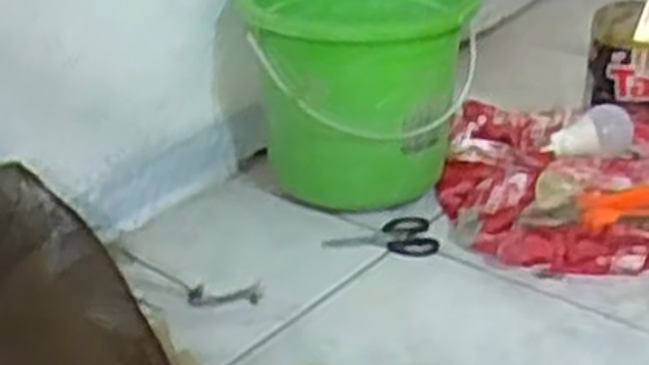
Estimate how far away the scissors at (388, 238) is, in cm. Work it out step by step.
Edge pixels: (324, 241), (436, 253)
Actual span across the view ≈ 11.7 cm
Apparent span = √((436 - 324)² + (253 - 241)²) = 113 px
Focal length ≈ 1110 px
Depth = focal length × actual span / apparent span = 1110 × 11.7 / 113 = 114.9 cm
